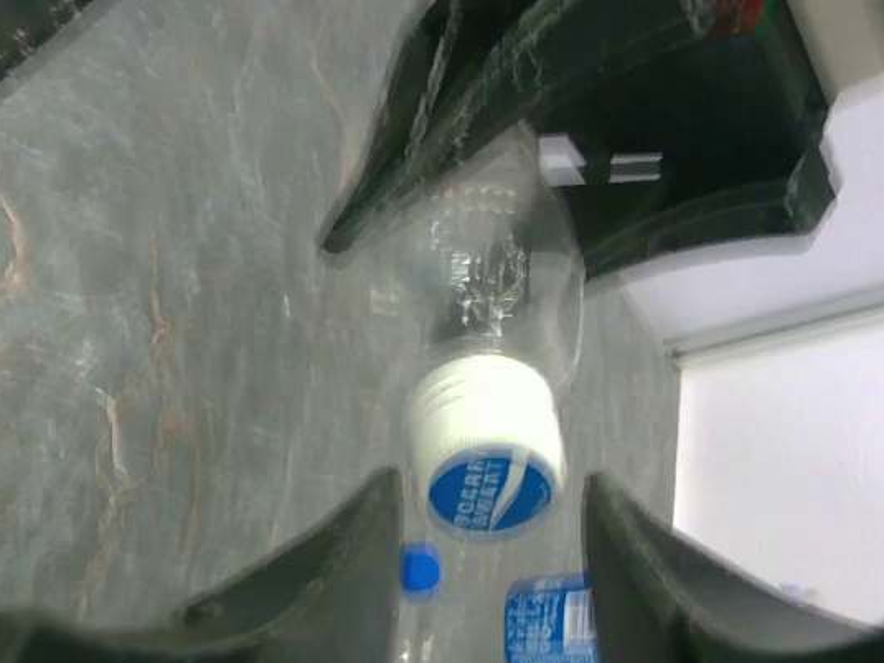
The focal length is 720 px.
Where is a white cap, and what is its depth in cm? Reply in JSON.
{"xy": [482, 416], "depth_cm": 13.0}
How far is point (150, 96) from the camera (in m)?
0.36
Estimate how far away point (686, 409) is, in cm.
94.6
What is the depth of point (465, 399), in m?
0.13
